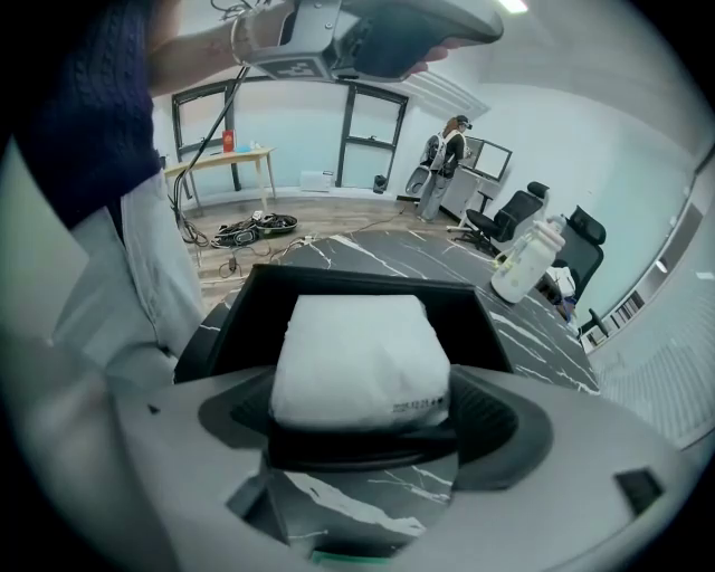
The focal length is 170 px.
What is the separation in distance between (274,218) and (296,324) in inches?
69.21

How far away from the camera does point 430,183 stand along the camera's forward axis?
6.716 ft

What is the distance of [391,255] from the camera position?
0.335m

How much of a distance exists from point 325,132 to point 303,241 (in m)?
2.043

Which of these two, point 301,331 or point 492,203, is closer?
point 301,331

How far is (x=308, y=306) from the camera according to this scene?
105 mm

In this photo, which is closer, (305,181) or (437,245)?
(437,245)

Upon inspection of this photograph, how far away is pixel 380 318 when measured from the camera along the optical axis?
0.101 metres

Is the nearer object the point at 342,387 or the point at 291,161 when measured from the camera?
the point at 342,387

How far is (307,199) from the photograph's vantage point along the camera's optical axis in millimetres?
2360

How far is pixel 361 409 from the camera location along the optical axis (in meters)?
0.065

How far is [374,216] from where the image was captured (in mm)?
2266

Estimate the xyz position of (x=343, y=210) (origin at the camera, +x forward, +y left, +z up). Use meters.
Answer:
(2.237, 0.265, 1.015)

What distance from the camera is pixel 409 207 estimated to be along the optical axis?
2.820 metres

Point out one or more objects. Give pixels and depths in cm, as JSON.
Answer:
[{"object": "open black container", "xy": [368, 282], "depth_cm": 13.7}, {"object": "tissue", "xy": [359, 351], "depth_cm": 8.5}]

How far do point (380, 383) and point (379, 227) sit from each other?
2.117 m

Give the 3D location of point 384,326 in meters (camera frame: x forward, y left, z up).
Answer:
(0.097, -0.013, -0.026)

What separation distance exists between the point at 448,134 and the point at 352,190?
1.735m
